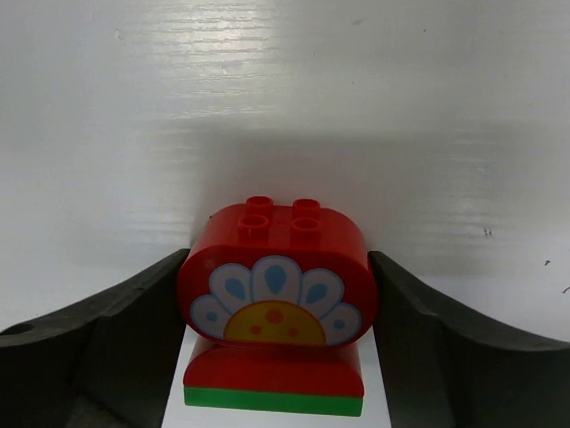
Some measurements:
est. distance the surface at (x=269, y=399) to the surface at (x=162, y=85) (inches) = 4.2
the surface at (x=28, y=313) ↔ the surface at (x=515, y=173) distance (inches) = 7.9
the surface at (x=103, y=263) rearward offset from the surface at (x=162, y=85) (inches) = 1.1
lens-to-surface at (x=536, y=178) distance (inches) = 5.3
